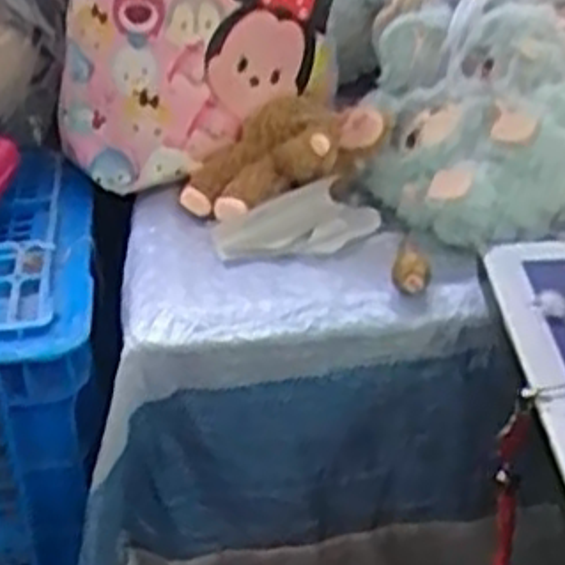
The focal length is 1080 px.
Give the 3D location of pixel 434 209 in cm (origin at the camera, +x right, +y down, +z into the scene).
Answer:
(8.9, -4.2, 66.4)

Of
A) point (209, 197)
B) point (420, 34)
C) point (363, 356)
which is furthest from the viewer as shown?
point (420, 34)

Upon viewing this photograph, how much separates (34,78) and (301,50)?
8.41 inches

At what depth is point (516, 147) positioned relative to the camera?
63.2cm

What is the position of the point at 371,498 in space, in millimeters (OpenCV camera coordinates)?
(54, 130, 651)

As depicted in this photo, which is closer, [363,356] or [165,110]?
[363,356]

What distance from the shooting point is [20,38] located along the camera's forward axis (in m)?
0.799

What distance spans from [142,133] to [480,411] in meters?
0.281

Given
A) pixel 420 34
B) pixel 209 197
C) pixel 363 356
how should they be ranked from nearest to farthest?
pixel 363 356, pixel 209 197, pixel 420 34

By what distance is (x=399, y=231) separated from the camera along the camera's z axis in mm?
678

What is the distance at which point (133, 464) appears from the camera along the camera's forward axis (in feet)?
2.128

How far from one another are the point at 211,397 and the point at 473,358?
0.148m

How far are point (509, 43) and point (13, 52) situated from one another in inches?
14.07

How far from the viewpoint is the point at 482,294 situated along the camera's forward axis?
1.978 feet

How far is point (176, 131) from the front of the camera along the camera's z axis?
715 mm

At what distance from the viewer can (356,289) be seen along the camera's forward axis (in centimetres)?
62.4

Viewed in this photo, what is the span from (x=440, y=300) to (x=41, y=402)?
0.236 m

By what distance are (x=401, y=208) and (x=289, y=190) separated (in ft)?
0.238

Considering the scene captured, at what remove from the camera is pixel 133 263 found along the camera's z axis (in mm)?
669

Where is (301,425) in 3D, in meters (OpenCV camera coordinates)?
(0.011, 0.082, 0.617)

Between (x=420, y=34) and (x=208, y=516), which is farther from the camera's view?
(x=420, y=34)

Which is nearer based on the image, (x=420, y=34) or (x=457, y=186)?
(x=457, y=186)

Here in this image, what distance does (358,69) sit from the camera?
82.2cm
